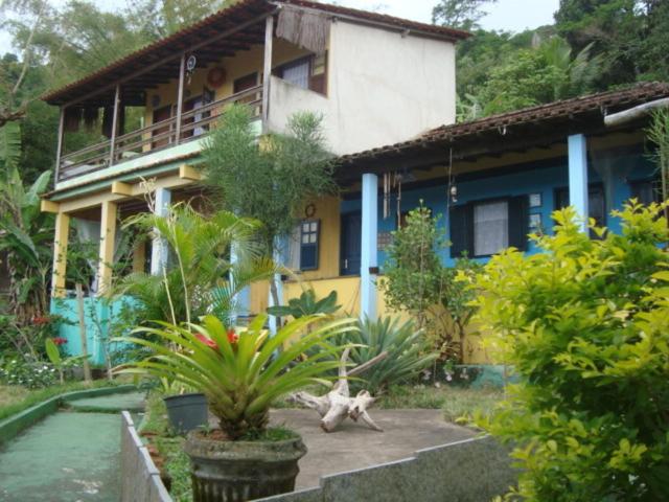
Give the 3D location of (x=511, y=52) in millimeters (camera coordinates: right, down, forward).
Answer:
(6806, -7609, 27875)

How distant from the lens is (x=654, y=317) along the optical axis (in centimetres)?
240

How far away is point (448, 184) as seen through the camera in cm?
1257

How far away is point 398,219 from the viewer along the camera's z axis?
42.1 ft

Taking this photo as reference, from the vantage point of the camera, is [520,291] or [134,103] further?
[134,103]

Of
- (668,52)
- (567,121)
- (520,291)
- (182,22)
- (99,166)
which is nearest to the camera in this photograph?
(520,291)

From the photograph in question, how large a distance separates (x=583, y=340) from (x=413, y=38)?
45.5 ft

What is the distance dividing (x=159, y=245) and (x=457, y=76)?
18831mm

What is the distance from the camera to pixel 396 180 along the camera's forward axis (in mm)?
12141

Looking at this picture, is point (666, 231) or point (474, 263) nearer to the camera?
point (666, 231)

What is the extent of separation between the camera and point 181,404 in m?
6.69

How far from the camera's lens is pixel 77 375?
13.9 metres

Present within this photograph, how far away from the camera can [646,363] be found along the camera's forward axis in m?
2.40

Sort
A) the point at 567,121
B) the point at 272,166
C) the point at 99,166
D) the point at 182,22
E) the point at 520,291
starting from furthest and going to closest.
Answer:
the point at 182,22, the point at 99,166, the point at 272,166, the point at 567,121, the point at 520,291

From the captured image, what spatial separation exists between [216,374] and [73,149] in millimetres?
27495

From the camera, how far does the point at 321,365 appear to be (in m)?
4.10

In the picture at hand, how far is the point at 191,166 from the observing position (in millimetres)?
13656

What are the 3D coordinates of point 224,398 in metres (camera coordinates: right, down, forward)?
(-0.61, 0.81, 3.99)

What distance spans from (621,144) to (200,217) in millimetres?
5987

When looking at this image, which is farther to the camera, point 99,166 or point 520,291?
point 99,166

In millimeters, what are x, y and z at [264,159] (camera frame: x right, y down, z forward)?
(-1104, -1452, 11523)

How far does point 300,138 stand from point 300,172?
57 cm

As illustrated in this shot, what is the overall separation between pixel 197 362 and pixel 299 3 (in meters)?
10.5
